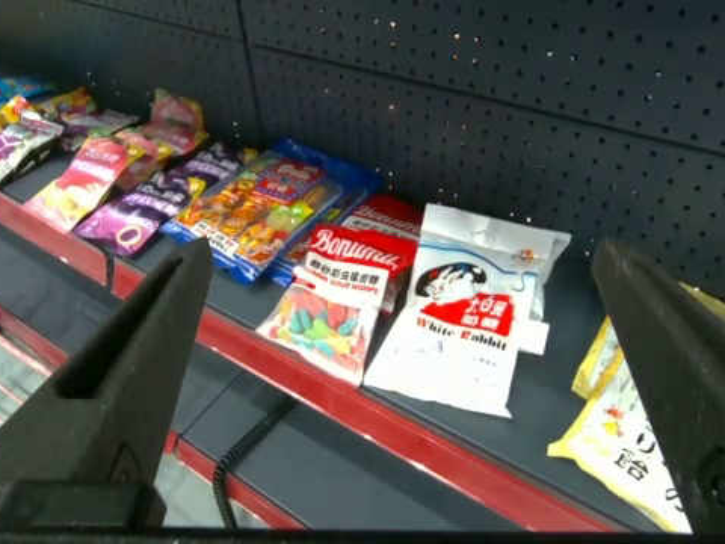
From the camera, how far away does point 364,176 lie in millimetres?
683

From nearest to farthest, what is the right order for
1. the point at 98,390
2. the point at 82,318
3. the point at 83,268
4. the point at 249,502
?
the point at 98,390
the point at 83,268
the point at 249,502
the point at 82,318

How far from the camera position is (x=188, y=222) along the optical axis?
61.8 centimetres

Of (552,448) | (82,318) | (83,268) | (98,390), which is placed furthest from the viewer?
(82,318)

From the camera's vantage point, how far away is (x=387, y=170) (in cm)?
68.7

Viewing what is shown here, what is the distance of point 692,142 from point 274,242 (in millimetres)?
446

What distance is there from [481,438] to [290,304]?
0.779 feet

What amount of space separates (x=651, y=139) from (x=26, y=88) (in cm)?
106.6

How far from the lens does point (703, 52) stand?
425 millimetres

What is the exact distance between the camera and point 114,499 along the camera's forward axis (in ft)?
0.204

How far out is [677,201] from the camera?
51.0 centimetres

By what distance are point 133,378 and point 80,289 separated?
119.4 cm

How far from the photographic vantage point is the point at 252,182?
66.9 centimetres

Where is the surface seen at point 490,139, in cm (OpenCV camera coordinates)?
(14.9, -15.4, 57.7)

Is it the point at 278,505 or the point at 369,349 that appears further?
the point at 278,505

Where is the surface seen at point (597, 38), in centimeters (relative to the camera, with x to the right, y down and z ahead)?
(21.8, -21.6, 45.8)

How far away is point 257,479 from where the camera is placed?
821 mm

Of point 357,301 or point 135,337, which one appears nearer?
point 135,337

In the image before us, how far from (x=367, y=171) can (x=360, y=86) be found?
11.6 cm

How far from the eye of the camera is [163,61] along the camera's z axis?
791 millimetres

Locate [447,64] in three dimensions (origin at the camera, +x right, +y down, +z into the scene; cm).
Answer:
(9.5, -23.0, 54.8)

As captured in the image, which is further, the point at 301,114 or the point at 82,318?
the point at 82,318

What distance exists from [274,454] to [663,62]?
76.7 centimetres
